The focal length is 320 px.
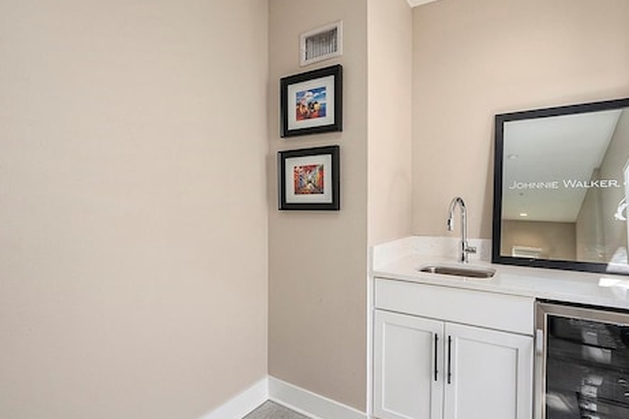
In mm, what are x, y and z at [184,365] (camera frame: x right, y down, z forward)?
(-644, 803, 1732)

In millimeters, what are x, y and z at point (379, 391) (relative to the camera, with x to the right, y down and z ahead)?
(374, 996, 1696)

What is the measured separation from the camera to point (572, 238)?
5.22 ft

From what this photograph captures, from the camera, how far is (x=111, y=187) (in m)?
1.48

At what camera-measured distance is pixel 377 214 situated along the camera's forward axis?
5.88 feet

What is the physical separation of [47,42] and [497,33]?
2279 millimetres

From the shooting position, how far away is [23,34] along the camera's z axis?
49.7 inches

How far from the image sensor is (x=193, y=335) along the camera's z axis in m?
1.77

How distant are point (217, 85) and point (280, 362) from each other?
1738 millimetres

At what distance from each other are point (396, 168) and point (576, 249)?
1121 mm

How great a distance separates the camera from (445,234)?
208 centimetres

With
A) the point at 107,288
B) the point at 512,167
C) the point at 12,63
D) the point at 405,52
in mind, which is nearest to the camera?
the point at 12,63

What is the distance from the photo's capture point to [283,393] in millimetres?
2066

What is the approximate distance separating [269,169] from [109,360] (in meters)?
1.28

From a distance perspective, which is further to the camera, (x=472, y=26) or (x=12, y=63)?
(x=472, y=26)

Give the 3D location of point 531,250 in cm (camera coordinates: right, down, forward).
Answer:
(129, 24, 171)

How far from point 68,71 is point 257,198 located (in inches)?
41.3

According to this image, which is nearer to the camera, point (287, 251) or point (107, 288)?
point (107, 288)

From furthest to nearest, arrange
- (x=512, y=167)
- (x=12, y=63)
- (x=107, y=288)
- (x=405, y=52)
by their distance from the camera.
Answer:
(x=405, y=52)
(x=512, y=167)
(x=107, y=288)
(x=12, y=63)

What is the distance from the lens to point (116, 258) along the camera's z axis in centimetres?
150

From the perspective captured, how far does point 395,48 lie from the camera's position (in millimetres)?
2000

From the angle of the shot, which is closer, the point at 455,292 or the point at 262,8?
the point at 455,292

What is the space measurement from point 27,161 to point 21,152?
1.4 inches
